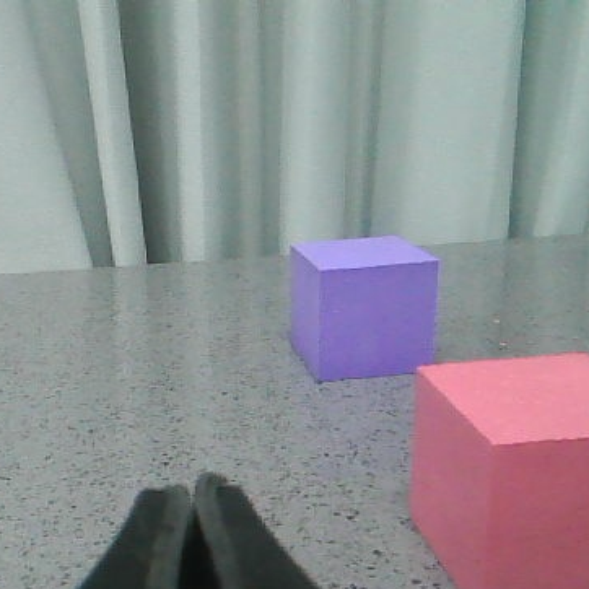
Jaw opening for the purple cube at column 362, row 292? (in millimeters) A rough figure will do. Tell me briefly. About 78 mm.
Tell me which of the pink-red cube at column 554, row 471 and the purple cube at column 362, row 292 sits nearer to the lens. Answer in a sentence. The nearer one is the pink-red cube.
I'd like to know the distance between the pink-red cube at column 554, row 471 and the purple cube at column 362, row 292. (in millimeters) A rough figure will do. Answer in a sentence. The distance is about 185 mm.
